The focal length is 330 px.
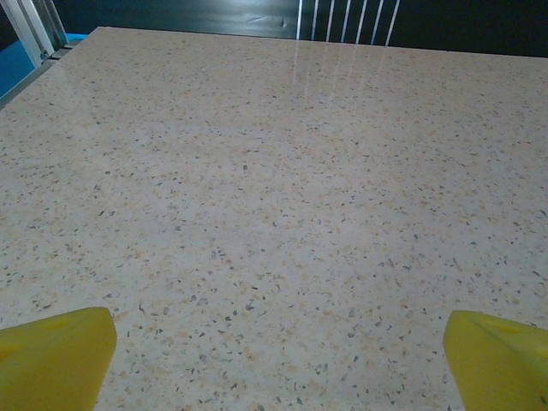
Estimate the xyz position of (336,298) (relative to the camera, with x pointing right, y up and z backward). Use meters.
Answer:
(0.034, -0.051, -0.181)

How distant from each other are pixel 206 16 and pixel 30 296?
36.9 centimetres

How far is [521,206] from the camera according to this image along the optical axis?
0.23m

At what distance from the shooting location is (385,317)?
0.17 m

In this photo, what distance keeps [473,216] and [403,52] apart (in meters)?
0.26

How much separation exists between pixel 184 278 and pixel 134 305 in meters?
0.03

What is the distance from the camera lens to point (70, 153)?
0.832 feet

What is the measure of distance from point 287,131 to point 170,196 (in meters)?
0.11

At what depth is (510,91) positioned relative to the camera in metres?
0.35

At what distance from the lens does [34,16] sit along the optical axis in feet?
1.29

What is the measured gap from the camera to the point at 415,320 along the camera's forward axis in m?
0.17

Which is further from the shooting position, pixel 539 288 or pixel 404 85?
pixel 404 85

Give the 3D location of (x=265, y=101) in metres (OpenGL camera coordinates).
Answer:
(-0.008, 0.097, -0.313)

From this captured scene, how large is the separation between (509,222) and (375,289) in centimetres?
11.4

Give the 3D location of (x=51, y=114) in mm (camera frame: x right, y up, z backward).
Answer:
(-194, 79, -288)

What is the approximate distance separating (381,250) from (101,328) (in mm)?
160

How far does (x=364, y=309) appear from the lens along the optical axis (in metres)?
0.18

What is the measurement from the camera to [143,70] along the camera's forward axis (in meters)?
0.35

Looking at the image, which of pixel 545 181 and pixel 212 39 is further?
pixel 212 39

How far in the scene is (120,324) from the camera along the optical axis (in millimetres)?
166

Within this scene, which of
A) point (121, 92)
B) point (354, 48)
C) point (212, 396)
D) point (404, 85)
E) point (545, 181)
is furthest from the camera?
point (354, 48)

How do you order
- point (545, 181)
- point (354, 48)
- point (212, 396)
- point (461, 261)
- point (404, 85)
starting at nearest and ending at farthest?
point (212, 396) → point (461, 261) → point (545, 181) → point (404, 85) → point (354, 48)

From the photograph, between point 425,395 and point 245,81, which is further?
point 245,81
